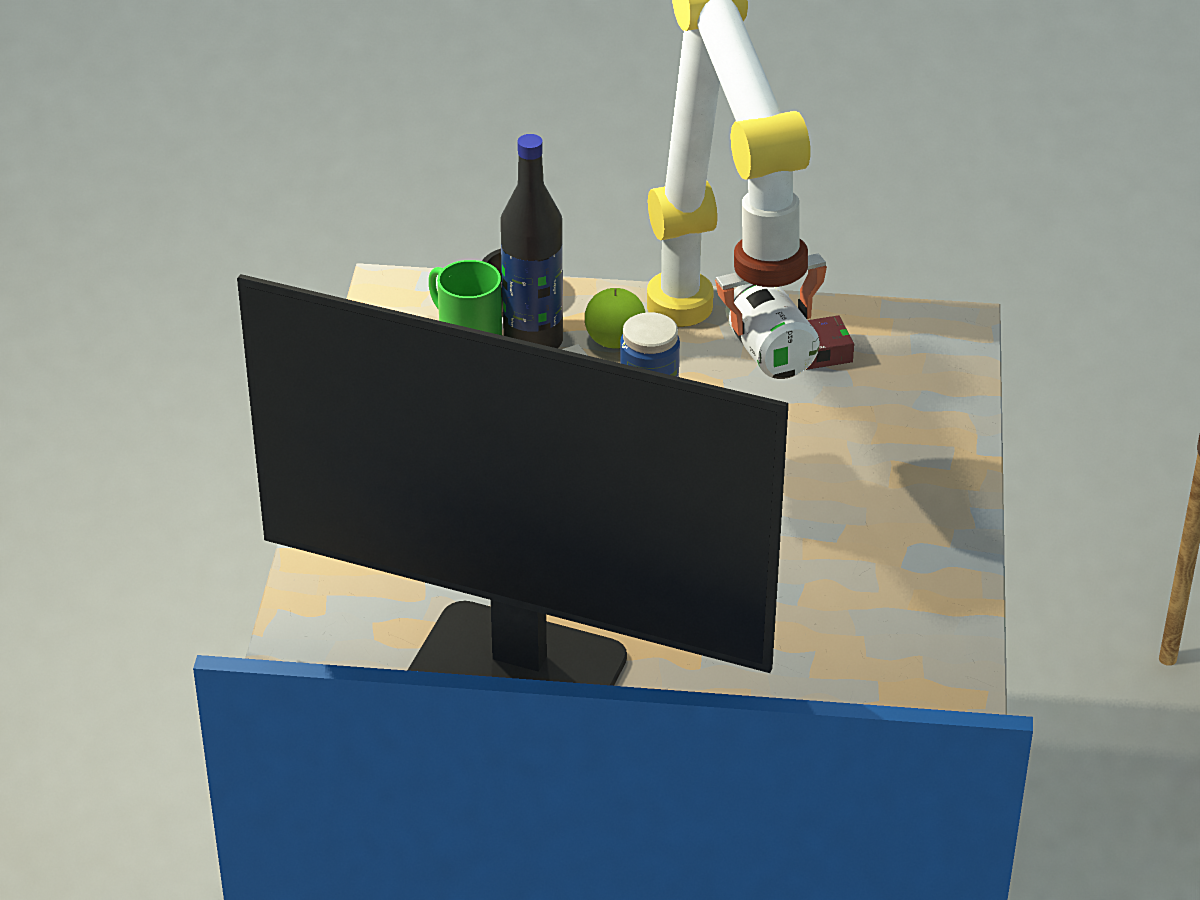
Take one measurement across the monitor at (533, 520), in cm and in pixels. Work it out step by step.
Physical size ≈ 58.7 cm
Endpoints: (255, 455), (777, 578)
Apparent size = √((777 − 255)² + (578 − 455)²) = 536 px
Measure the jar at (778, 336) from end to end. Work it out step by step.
Physical size ≈ 12.5 cm
Endpoints: (740, 286), (803, 370)
Apparent size = √((803 − 740)² + (370 − 286)²) = 105 px
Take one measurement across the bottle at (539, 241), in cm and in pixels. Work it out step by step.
Physical size ≈ 7.4 cm
Endpoints: (501, 242), (561, 241)
Apparent size = √((561 − 501)² + (242 − 241)²) = 60 px
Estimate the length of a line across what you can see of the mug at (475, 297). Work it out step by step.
Physical size ≈ 8.9 cm
Endpoints: (431, 297), (500, 297)
Apparent size = 500 − 431 = 69 px
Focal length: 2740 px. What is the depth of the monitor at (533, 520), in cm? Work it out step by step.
Distance from the camera = focal length × physical size ÷ apparent size = 2740 × 58.7 ÷ 536 = 300.1 cm
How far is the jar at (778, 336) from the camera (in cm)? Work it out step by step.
Distance from the camera = focal length × physical size ÷ apparent size = 2740 × 12.5 ÷ 105 = 326.2 cm
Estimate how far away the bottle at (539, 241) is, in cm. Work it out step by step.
Distance from the camera = focal length × physical size ÷ apparent size = 2740 × 7.4 ÷ 60 = 337.9 cm
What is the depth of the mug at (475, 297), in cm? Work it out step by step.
Distance from the camera = focal length × physical size ÷ apparent size = 2740 × 8.9 ÷ 69 = 353.4 cm
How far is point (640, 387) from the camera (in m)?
2.69
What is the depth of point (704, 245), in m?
5.11
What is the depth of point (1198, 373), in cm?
482.6
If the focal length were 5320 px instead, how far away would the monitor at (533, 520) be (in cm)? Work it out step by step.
Distance from the camera = focal length × physical size ÷ apparent size = 5320 × 58.7 ÷ 536 = 582.6 cm
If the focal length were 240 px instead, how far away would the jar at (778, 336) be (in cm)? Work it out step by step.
Distance from the camera = focal length × physical size ÷ apparent size = 240 × 12.5 ÷ 105 = 28.6 cm
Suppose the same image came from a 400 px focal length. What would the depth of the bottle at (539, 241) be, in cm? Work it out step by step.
Distance from the camera = focal length × physical size ÷ apparent size = 400 × 7.4 ÷ 60 = 49.3 cm
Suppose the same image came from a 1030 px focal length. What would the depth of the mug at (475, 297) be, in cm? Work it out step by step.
Distance from the camera = focal length × physical size ÷ apparent size = 1030 × 8.9 ÷ 69 = 132.9 cm
